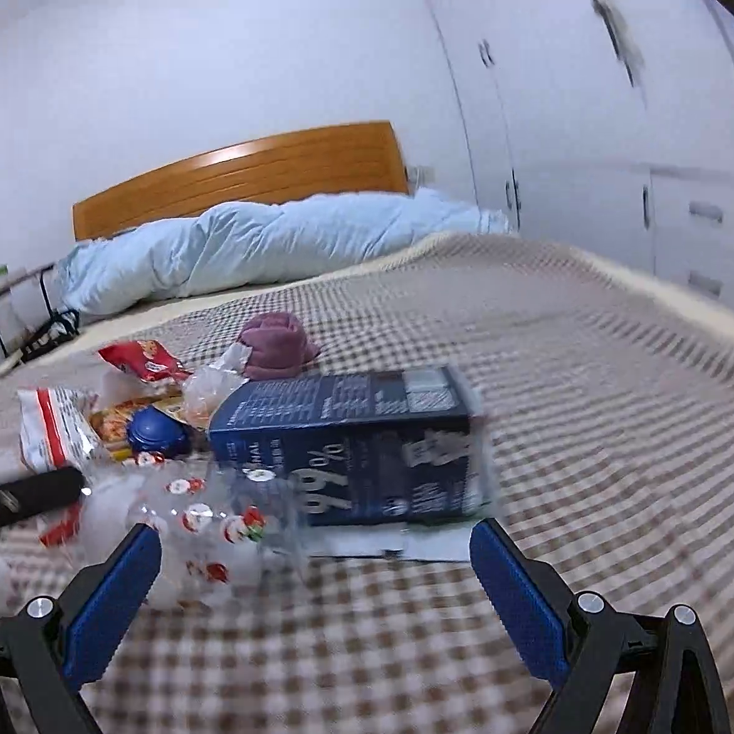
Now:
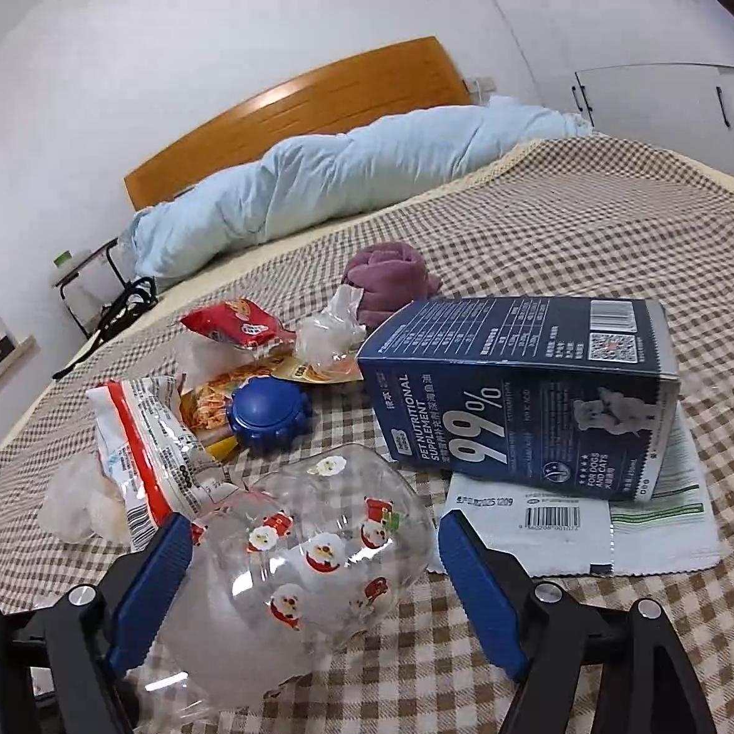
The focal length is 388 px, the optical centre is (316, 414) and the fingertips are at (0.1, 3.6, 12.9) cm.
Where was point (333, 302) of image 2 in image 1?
[225, 356]
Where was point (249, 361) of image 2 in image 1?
[150, 394]
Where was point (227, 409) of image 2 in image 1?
[126, 427]
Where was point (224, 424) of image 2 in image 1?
[123, 438]
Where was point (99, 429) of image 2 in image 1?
[23, 424]
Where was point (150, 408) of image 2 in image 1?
[68, 411]
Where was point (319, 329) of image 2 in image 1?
[208, 377]
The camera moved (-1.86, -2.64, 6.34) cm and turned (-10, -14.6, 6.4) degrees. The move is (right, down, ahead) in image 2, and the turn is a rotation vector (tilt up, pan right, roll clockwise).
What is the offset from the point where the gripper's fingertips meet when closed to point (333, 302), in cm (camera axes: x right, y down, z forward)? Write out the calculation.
Match in image 1: (225, 356)
Lens distortion: too large to triangulate
Estimated depth ≈ 30.5 cm
Right of the camera ≈ 1.3 cm
Down from the camera ≈ -9.1 cm
From the fingertips = (right, down, depth) − fingertips = (1.3, -9.1, 30.5) − (0.1, 3.6, 12.9) = (1.2, -12.7, 17.6) cm
Is that point where the fingertips would close? no
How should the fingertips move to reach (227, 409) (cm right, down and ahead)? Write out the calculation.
Match in image 1: (126, 427)
Lens distortion: too large to triangulate
Estimated depth ≈ 24.0 cm
Right of the camera = (x − centre x) × depth / focal length = (227 − 316) × 24.0 / 388 = -5.5 cm
Down from the camera = (y − centre y) × depth / focal length = (409 − 414) × 24.0 / 388 = -0.3 cm
From the fingertips = (right, down, depth) − fingertips = (-5.5, -0.3, 24.0) − (0.1, 3.6, 12.9) = (-5.6, -3.9, 11.1) cm
Is that point where the fingertips would close? no
